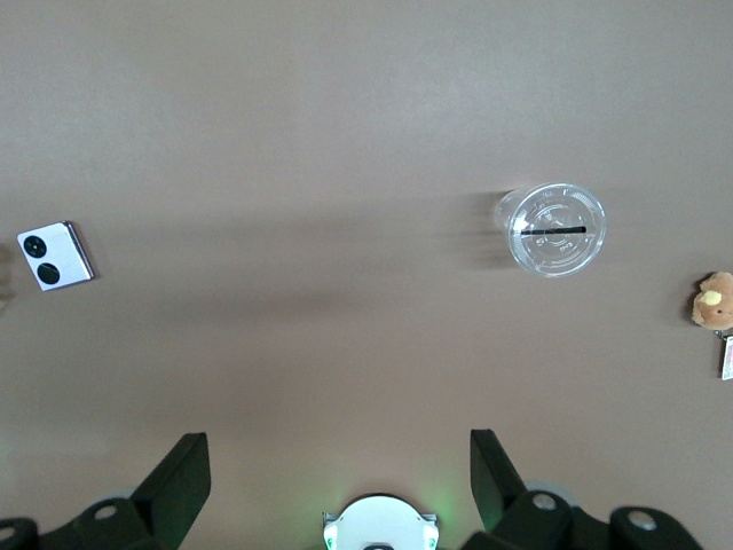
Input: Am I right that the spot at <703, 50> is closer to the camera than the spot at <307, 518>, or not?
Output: yep
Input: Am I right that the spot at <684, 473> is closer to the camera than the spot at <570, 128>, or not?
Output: nope
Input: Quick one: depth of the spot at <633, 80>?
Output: 53.3cm
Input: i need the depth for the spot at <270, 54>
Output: 54.1cm
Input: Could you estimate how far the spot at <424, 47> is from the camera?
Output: 53.3cm
